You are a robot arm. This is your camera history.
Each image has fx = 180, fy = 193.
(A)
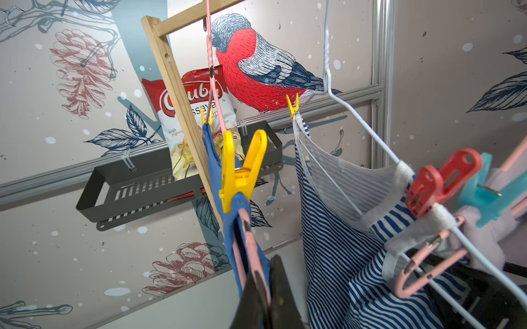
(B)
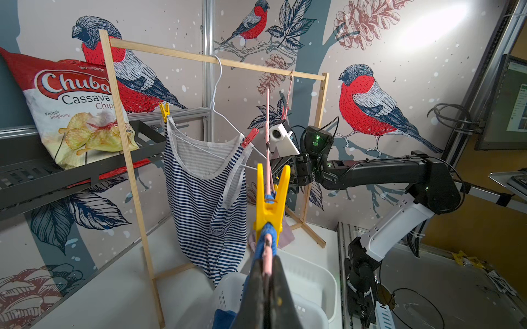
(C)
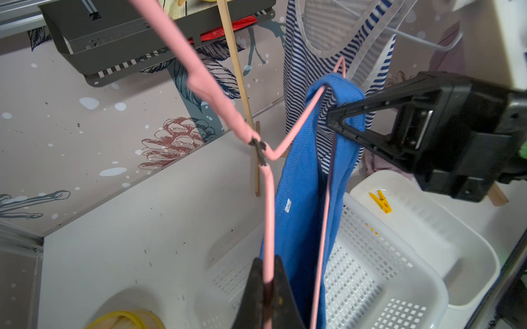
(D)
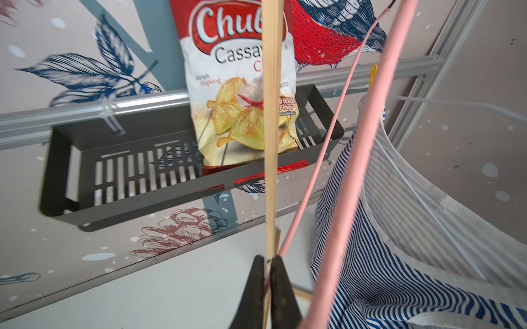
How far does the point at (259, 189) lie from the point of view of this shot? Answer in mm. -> Roughly 600 millimeters.
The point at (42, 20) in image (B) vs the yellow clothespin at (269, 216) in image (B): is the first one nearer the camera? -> No.
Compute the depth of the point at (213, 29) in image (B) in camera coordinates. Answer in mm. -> Roughly 826 millimeters.
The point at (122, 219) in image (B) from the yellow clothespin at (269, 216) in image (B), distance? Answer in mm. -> Roughly 778 millimeters.
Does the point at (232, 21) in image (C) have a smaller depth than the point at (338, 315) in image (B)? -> Yes.
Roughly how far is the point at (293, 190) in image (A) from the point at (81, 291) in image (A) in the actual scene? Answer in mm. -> Roughly 694 millimeters.
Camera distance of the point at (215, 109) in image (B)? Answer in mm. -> Roughly 935 millimeters.
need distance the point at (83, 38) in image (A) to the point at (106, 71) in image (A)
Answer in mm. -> Roughly 64 millimeters.
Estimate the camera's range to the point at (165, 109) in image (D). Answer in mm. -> Roughly 279 millimeters.
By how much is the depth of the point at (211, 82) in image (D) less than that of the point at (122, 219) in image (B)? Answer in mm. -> 407 millimeters.
